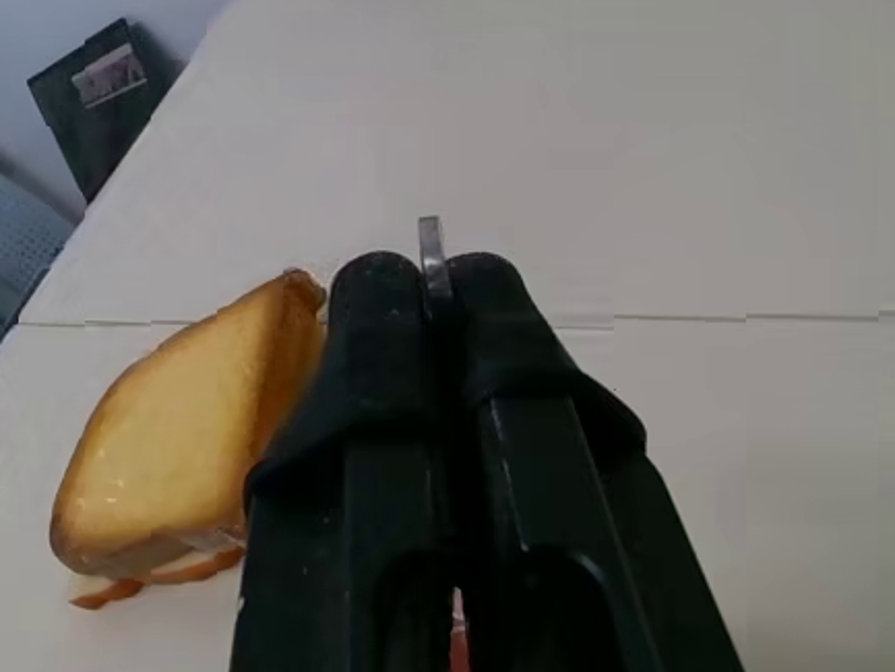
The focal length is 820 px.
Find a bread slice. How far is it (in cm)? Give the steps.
Position in the image: (172, 441)
Edge pixels: (121, 579), (243, 298)
Span in the image = sqrt((243 - 121)^2 + (579 - 298)^2) = 306 px
Physical span ≈ 11.7 cm
Depth = focal length * physical span / span in the image = 820 * 11.7 / 306 = 31.4 cm
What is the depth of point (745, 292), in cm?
22.2
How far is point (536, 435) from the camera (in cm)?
6.4
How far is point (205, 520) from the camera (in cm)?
27.0
